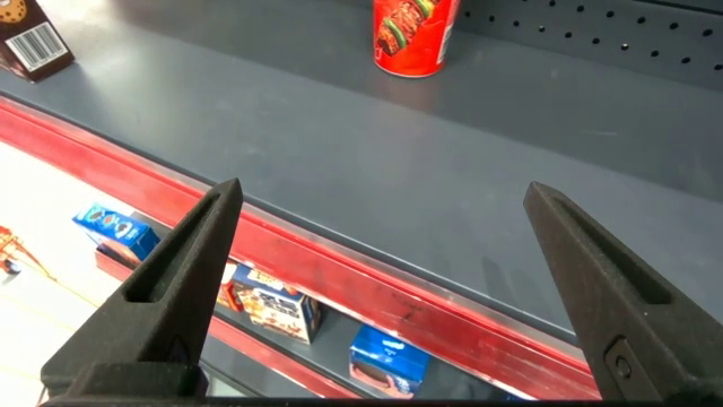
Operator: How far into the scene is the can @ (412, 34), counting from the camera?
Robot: 0.300 meters.
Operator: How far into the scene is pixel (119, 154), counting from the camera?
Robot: 0.255 meters.
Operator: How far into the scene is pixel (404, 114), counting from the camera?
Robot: 0.291 meters.
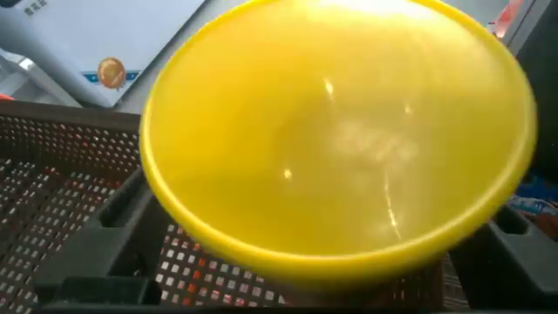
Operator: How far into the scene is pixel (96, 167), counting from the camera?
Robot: 0.325 meters.
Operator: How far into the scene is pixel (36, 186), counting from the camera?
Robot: 0.342 meters.
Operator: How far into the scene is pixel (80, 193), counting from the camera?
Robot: 0.326 meters.
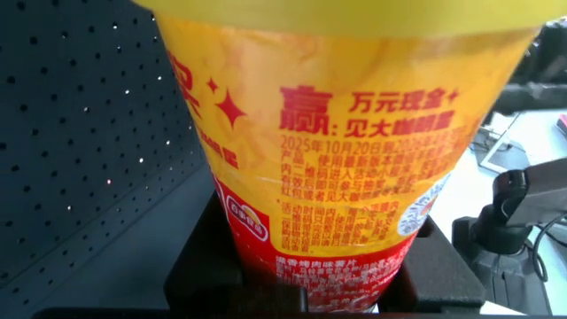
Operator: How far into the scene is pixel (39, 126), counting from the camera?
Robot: 0.255 meters.
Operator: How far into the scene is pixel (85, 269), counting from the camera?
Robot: 0.347 meters.
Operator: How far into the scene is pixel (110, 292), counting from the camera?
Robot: 0.333 meters.
